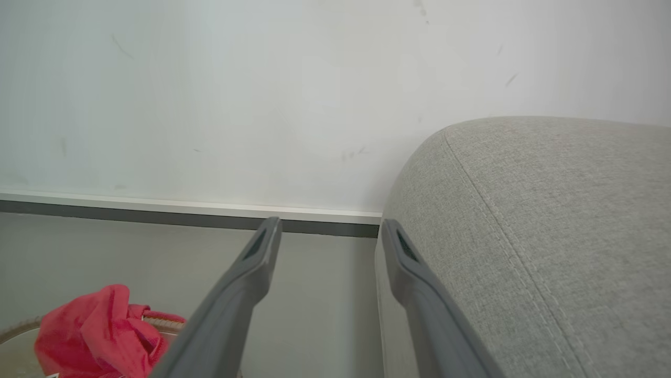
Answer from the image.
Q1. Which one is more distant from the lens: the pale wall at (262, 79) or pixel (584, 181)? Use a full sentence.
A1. Of the pale wall at (262, 79) and pixel (584, 181), the one sitting further away is the pale wall at (262, 79).

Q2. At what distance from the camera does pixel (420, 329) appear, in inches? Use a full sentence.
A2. Relative to the camera, pixel (420, 329) sits at a depth of 2.7 inches.

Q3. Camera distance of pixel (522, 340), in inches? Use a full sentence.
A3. The camera sees pixel (522, 340) at a depth of 4.6 inches.

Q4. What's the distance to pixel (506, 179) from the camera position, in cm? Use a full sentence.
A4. The depth of pixel (506, 179) is 18.4 centimetres.

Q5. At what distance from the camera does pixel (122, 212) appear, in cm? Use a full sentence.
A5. Seen from the camera, pixel (122, 212) lies at a depth of 57.9 centimetres.

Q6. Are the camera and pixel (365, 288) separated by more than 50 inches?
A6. Nope.

